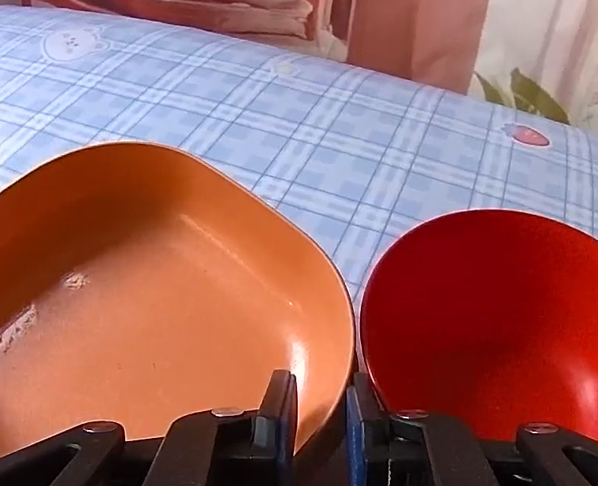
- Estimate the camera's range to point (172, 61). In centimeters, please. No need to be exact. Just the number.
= 40
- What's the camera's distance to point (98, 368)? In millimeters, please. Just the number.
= 180
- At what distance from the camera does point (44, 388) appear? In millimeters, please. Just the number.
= 176
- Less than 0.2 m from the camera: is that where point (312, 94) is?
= no
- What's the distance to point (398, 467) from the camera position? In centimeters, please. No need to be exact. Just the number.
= 9
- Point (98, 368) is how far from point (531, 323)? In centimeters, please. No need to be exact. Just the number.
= 17
